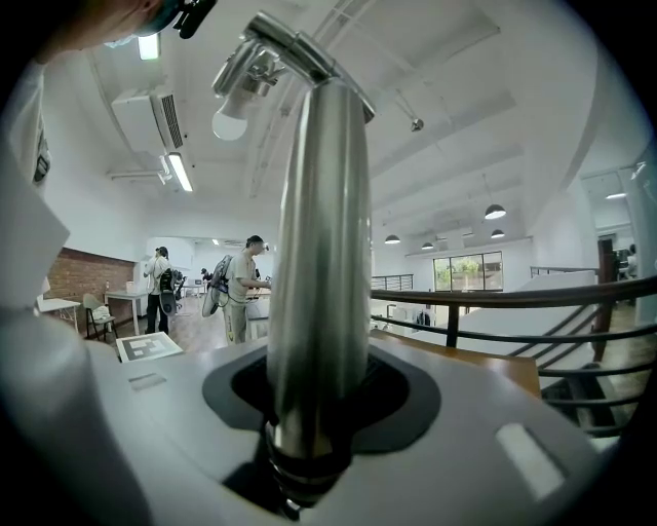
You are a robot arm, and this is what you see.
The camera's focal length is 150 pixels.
Which one's further back, point (454, 352) or point (249, 307)?
1. point (249, 307)
2. point (454, 352)
-> 1
Taking depth into account, what's the distance between point (246, 138) and point (270, 126)?
1. 0.6 meters
2. 1.1 meters
-> 1
How far back from the lens is point (466, 296)?
1. 0.6 meters
2. 0.3 meters
3. 0.4 meters
4. 0.2 meters
-> 1
